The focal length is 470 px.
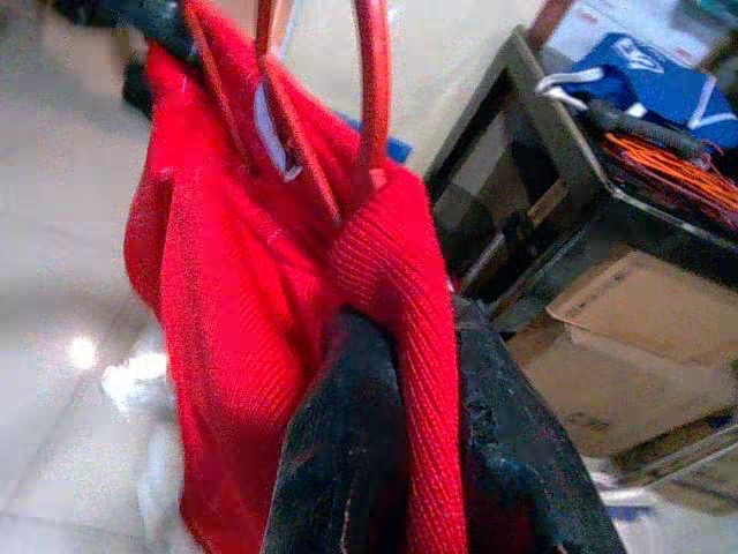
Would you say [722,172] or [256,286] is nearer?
[256,286]

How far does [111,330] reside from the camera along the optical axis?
3.115 ft

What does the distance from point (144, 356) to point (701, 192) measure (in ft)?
3.49

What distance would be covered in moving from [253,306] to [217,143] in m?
0.10

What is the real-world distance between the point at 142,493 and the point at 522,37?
126.3cm

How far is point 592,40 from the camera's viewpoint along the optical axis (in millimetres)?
1086

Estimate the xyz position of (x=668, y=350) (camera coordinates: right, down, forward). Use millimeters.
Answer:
(614, 160, 944)

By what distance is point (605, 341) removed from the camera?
0.91 m

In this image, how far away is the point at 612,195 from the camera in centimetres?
69.1

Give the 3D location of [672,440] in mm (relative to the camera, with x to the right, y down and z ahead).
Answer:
(691, 381, 1046)

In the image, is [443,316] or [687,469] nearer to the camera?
[443,316]

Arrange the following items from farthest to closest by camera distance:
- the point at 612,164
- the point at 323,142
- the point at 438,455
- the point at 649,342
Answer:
1. the point at 649,342
2. the point at 612,164
3. the point at 323,142
4. the point at 438,455

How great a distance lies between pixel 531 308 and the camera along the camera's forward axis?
86.5 centimetres

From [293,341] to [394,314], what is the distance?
4.3cm

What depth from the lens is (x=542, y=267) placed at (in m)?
0.80

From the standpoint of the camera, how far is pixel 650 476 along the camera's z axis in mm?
1032

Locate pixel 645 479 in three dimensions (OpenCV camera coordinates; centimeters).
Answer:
(62.4, 46.8, 104.0)

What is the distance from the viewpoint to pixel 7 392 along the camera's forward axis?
31.97 inches

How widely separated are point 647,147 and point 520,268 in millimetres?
301

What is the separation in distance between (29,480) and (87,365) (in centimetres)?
21.1

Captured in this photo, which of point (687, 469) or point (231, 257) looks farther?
point (687, 469)

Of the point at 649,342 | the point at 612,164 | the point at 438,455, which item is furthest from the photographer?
the point at 649,342

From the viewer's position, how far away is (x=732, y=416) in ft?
3.17
